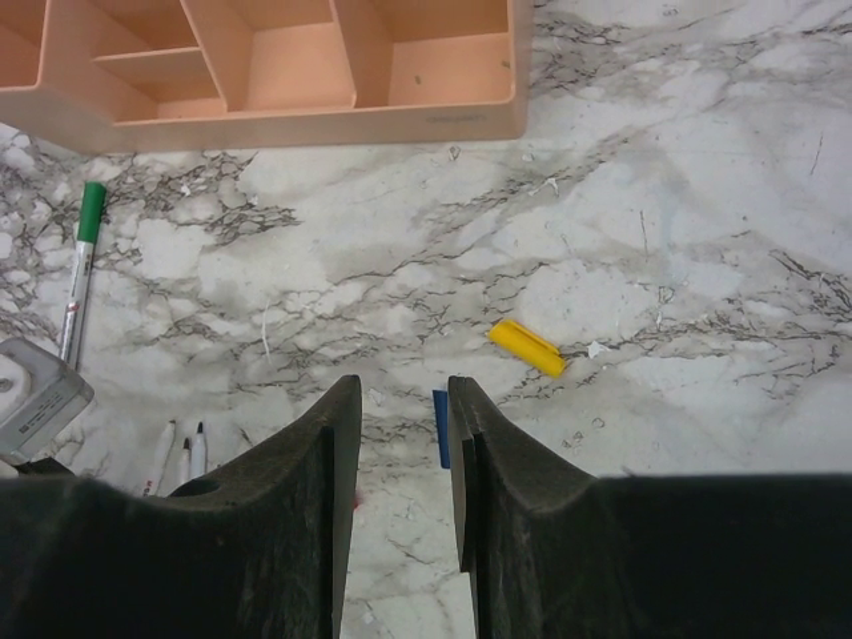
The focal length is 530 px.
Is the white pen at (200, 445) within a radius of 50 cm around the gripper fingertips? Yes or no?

Yes

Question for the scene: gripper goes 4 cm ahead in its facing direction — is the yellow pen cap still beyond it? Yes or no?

Yes

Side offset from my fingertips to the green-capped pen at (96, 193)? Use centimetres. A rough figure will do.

22 left

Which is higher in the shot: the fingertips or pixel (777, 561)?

The fingertips

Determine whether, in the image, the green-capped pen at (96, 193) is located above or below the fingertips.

Above

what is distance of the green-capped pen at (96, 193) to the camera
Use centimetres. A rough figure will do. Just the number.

36

